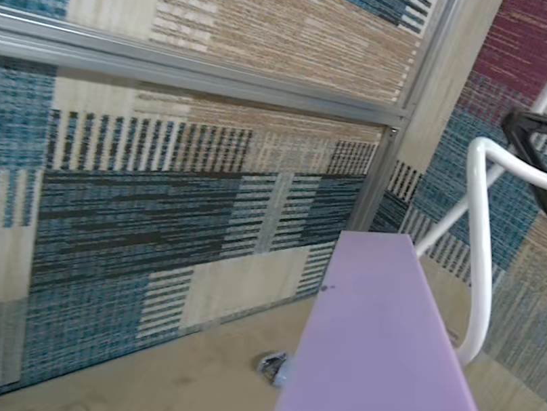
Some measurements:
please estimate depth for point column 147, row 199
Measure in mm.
589mm.
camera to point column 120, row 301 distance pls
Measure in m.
Around 0.633m.
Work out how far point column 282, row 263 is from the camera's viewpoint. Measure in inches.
Roughly 32.2in.
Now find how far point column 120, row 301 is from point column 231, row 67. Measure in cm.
~31.1cm
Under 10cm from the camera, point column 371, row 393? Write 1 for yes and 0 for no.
1
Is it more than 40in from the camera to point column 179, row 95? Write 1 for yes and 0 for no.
0
